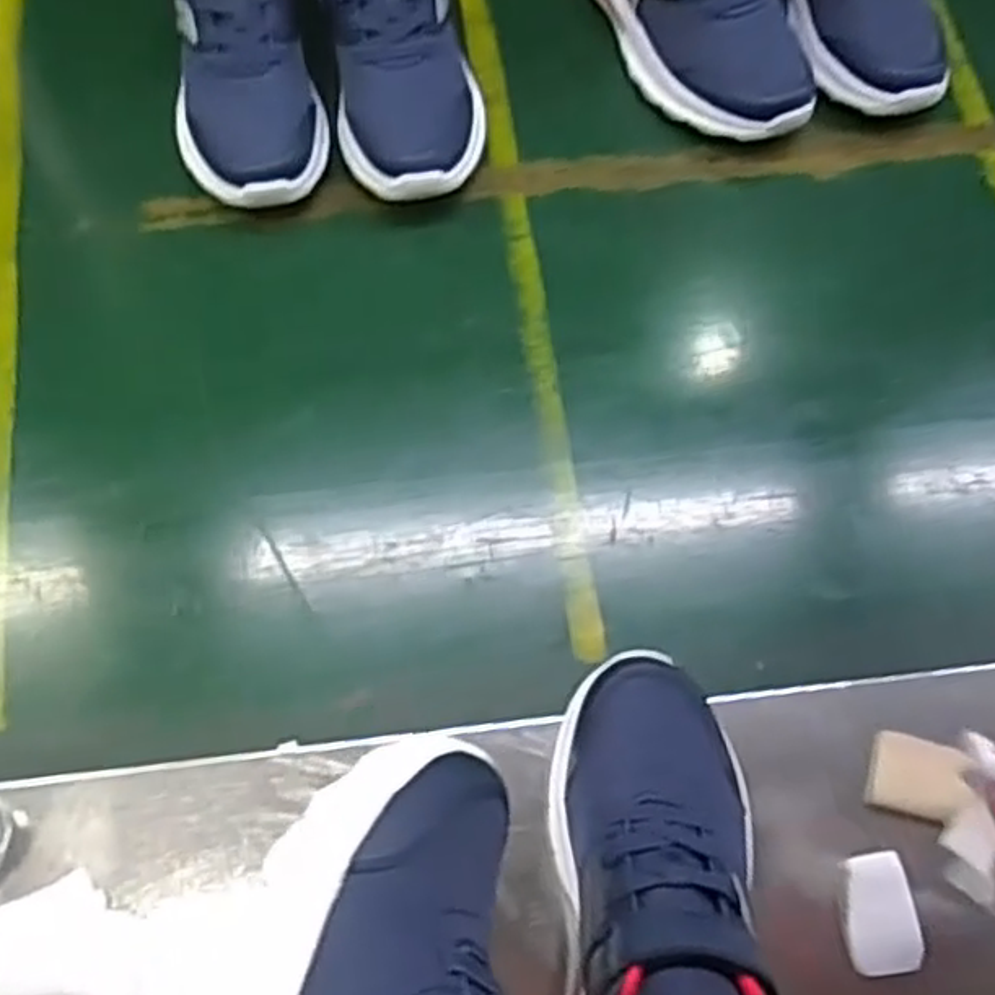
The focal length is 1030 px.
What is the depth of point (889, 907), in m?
0.519
